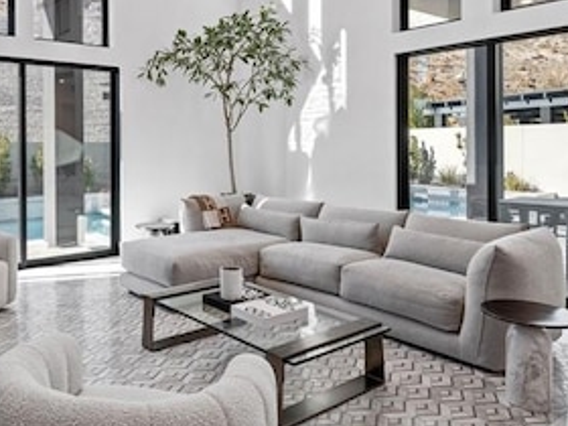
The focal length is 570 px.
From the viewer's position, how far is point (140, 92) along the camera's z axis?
21.7 feet

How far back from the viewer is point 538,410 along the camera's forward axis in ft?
11.2

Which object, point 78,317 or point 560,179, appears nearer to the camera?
point 78,317

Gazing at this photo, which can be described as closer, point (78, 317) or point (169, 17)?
point (78, 317)

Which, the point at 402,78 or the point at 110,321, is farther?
the point at 402,78

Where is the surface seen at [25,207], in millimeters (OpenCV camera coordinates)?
(-2800, -42, 5813)

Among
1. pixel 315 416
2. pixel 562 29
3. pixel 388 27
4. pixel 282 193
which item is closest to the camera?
pixel 315 416

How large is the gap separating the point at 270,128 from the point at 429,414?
4.78 metres

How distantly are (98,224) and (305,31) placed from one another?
3425 millimetres

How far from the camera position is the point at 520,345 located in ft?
11.2

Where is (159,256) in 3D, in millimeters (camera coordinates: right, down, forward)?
(-1092, 366, 4880)

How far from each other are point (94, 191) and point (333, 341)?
13.7 feet

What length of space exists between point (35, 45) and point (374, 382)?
4609 mm

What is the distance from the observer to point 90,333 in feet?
13.6

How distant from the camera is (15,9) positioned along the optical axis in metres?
5.41

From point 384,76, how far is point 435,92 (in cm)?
56

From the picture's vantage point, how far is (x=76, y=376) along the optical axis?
7.25ft

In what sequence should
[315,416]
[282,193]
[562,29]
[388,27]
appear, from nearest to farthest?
[315,416] < [562,29] < [388,27] < [282,193]

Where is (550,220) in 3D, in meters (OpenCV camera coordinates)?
(2.21, 0.01, 5.50)

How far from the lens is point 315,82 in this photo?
6.93 meters

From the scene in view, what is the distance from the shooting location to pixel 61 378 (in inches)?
81.6

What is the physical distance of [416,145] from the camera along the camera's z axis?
6.25m

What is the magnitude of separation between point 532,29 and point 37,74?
15.8 ft
